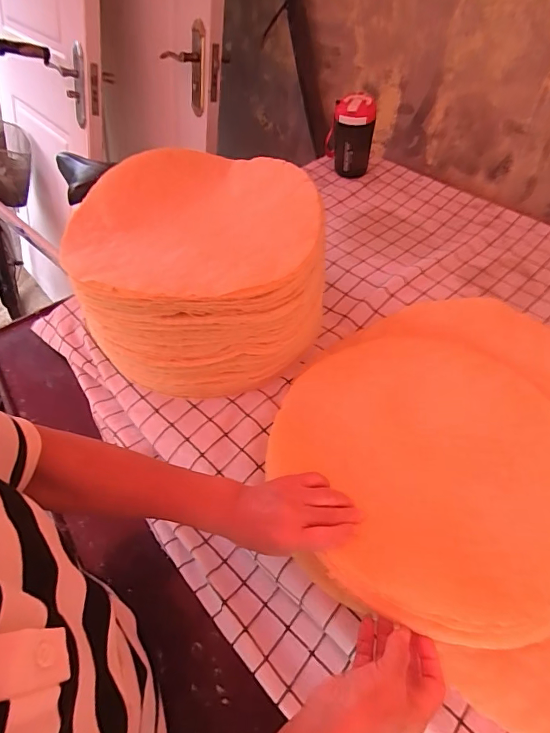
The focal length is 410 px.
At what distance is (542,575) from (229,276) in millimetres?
460

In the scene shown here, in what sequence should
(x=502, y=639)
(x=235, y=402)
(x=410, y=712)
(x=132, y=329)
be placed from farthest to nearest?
(x=235, y=402)
(x=132, y=329)
(x=502, y=639)
(x=410, y=712)

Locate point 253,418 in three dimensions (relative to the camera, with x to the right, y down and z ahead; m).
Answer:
(-0.030, 0.072, 0.572)

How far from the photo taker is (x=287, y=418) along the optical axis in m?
0.557

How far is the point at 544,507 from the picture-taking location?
45.0 cm

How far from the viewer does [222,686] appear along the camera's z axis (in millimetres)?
426

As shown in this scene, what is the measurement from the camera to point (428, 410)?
0.527m

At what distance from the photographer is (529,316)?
2.140 ft

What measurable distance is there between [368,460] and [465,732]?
0.842 ft

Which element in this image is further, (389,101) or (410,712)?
(389,101)

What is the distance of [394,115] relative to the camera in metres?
1.028

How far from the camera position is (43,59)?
1.105 metres

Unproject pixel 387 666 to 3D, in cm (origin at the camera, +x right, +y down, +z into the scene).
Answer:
(8.9, 23.7, 32.3)

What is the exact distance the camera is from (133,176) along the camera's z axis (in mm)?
634

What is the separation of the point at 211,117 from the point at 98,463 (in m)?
1.075

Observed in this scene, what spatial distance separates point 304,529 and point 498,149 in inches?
36.40

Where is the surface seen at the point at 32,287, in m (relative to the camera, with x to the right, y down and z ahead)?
(-1.135, -0.372, 1.921)

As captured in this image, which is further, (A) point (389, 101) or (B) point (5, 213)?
(B) point (5, 213)

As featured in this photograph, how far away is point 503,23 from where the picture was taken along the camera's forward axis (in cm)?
75.5

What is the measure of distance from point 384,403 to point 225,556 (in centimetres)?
27.9

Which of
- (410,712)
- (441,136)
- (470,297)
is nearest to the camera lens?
(410,712)

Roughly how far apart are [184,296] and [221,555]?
31.7 cm
